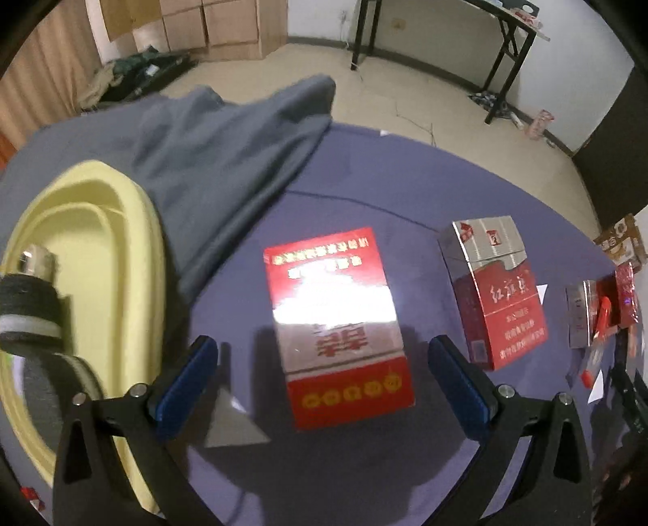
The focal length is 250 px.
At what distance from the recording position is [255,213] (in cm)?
13.9

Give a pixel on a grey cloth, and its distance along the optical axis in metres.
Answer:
[227,162], 0.138 metres

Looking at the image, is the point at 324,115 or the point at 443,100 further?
the point at 443,100

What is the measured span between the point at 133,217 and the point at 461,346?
0.195 meters

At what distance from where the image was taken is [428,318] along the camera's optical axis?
129 millimetres

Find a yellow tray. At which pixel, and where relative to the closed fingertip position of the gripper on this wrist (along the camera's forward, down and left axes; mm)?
(122, 251), offset (-13, -44, 121)

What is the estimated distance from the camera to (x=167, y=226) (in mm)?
127

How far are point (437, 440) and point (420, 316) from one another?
77mm

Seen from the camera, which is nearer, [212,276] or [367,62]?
[212,276]

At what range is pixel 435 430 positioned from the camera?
0.107 m

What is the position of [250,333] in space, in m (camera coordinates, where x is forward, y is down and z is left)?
(0.122, 0.035, 0.036)

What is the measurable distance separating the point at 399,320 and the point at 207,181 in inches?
5.43

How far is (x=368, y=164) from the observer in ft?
0.531

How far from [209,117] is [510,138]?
5.160 ft

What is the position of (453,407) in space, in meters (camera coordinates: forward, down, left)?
(0.076, 0.056, -0.053)

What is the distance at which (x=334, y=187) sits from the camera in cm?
15.4

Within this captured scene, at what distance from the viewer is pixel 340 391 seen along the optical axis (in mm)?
98

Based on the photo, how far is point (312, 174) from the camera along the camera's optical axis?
156mm

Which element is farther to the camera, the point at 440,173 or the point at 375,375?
the point at 440,173
